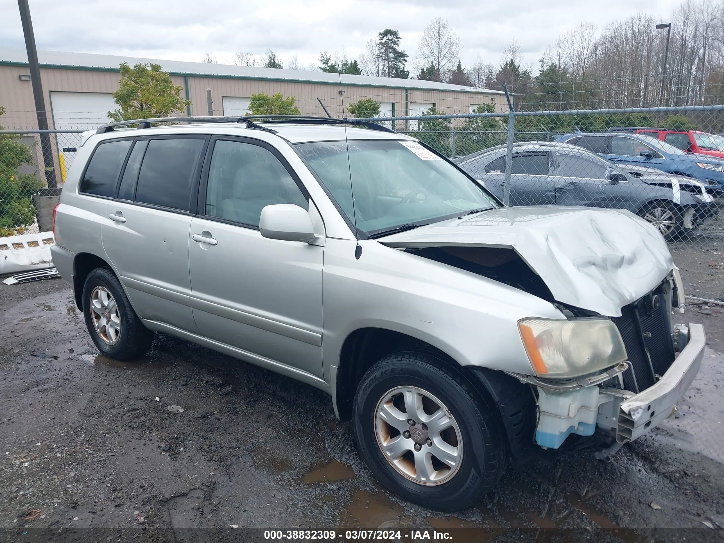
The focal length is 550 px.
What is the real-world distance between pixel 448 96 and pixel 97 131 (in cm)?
3096

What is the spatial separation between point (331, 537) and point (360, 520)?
0.18 meters

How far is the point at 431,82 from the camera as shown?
3638 centimetres

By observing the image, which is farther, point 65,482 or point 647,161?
point 647,161

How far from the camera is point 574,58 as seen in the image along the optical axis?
34.7 m

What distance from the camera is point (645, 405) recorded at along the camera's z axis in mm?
2350

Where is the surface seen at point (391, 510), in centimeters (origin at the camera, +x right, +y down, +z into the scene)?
(15, 121, 281)

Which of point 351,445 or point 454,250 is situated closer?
point 454,250

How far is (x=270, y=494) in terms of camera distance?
116 inches

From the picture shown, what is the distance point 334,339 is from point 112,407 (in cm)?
197

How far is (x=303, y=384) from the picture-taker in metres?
4.30

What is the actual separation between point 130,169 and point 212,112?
285 inches

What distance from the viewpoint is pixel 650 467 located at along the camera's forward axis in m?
3.17

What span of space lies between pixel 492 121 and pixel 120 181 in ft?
45.7

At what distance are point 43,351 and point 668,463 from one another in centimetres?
507

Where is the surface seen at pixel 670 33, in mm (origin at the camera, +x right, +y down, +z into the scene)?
(18402, -14223, 33125)

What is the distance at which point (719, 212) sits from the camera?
31.2 feet

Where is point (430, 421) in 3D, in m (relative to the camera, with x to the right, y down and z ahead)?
(0.33, 0.72, 2.69)

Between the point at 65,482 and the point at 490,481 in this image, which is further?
the point at 65,482

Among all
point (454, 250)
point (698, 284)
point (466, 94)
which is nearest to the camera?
point (454, 250)

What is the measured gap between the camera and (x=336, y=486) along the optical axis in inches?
119

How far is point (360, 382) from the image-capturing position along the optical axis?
3.00 meters

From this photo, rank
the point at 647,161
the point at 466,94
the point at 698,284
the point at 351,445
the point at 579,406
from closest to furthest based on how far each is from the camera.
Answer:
1. the point at 579,406
2. the point at 351,445
3. the point at 698,284
4. the point at 647,161
5. the point at 466,94
